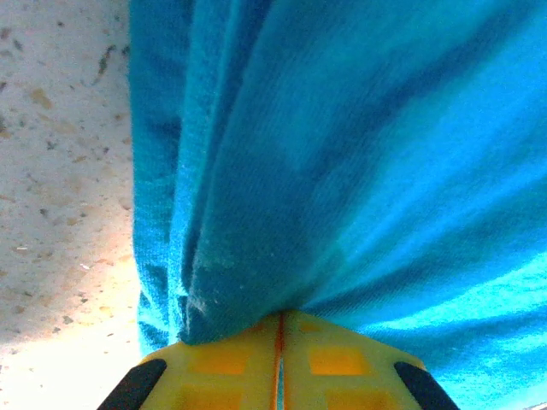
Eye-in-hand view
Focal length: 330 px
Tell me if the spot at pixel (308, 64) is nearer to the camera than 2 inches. no
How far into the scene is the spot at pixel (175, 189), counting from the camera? 2.8 inches
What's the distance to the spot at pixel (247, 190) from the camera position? 2.8 inches
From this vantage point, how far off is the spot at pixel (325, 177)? 2.9 inches
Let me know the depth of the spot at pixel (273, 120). 2.6 inches
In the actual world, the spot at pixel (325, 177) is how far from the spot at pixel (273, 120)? 0.7 inches
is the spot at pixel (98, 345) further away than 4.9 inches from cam no
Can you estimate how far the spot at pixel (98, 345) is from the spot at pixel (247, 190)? 2.3 inches
